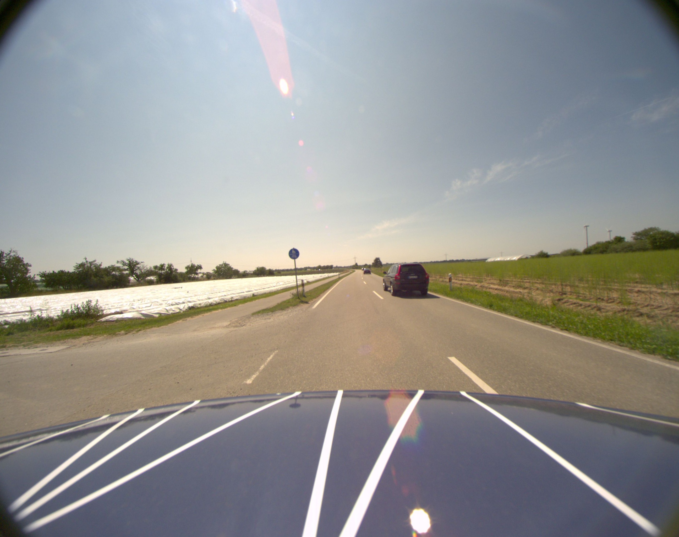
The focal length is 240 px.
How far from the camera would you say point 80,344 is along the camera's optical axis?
7.10m

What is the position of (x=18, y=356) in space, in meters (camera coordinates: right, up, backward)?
(-8.25, -2.18, -6.09)

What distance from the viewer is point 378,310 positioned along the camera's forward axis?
30.8 ft

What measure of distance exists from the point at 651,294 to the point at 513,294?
15.0 feet

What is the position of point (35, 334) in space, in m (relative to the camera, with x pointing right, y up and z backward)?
(-11.37, -2.36, -8.87)

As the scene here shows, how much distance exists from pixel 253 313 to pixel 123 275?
3098 inches

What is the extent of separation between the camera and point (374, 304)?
11025 mm

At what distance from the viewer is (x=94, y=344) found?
709 centimetres

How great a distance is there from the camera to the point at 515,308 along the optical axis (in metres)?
7.83

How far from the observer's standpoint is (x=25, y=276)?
4823 centimetres

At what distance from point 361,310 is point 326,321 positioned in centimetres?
217

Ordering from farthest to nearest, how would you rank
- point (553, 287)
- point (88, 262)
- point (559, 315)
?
1. point (88, 262)
2. point (553, 287)
3. point (559, 315)

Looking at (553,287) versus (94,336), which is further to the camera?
(553,287)

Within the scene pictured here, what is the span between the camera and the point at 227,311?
11788mm

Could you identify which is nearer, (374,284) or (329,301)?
(329,301)

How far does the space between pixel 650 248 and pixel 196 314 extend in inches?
4676

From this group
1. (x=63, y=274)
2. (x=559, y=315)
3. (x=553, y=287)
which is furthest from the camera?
(x=63, y=274)

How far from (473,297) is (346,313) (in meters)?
6.32

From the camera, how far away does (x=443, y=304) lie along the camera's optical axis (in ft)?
33.8

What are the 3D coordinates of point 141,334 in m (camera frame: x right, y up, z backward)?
(-6.65, -2.13, -7.97)

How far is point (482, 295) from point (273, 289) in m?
22.1

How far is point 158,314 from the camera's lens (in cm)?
1244

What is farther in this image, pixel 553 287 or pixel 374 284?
pixel 374 284
